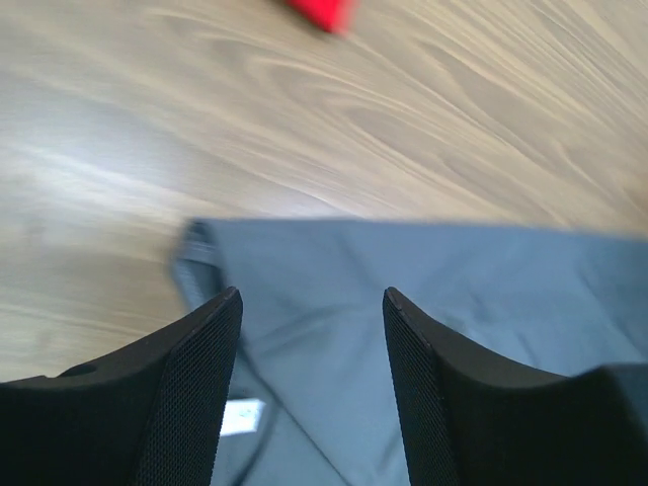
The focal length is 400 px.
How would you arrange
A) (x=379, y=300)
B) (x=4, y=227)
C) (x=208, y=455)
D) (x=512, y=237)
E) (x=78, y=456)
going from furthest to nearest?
(x=512, y=237), (x=379, y=300), (x=4, y=227), (x=208, y=455), (x=78, y=456)

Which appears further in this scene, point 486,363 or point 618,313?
point 618,313

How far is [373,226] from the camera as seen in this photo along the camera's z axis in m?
0.283

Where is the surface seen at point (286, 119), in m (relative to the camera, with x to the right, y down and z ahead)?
(-0.026, -0.082, 0.253)

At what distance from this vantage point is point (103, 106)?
0.683 feet

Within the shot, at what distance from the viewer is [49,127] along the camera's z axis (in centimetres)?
19.8

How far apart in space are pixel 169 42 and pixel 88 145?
0.241 ft

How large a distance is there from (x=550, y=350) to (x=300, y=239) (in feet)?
0.946

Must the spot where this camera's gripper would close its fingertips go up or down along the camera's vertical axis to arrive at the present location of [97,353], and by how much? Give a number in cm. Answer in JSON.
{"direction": "down", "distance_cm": 3.9}

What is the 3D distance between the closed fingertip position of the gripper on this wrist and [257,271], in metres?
0.104

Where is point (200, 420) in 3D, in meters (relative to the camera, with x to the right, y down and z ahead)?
(-0.033, 0.046, 0.104)

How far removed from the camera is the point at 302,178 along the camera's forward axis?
0.260 meters

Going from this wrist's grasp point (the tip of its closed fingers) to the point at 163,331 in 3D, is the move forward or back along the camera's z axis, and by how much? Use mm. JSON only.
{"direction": "back", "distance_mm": 47}

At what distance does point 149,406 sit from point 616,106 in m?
0.512

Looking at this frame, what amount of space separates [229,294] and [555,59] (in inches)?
15.29

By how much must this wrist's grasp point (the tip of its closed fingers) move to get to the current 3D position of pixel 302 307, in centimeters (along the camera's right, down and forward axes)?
(-1.0, 2.0, 11.2)

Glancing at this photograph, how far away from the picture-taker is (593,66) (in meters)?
0.393

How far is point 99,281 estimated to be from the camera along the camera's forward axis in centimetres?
21.2

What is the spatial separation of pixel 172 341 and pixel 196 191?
15.3cm

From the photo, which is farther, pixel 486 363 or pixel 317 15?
pixel 317 15

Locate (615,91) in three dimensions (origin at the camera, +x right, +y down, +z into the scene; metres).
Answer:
(0.303, -0.164, 0.412)

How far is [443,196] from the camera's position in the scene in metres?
0.315

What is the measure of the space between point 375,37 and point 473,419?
28.1 centimetres

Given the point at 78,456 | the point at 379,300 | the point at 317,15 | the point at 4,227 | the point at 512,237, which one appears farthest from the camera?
the point at 512,237

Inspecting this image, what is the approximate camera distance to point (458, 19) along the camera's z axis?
312 millimetres

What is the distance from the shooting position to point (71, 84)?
20.1cm
